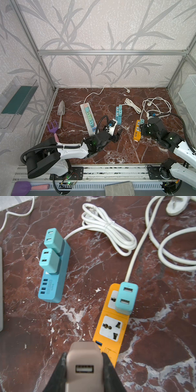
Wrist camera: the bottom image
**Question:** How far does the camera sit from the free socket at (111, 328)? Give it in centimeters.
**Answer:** 20.9

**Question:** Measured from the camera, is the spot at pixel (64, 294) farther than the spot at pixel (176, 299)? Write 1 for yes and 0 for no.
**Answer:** 1

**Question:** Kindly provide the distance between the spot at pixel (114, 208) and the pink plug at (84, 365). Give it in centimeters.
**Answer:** 37.5

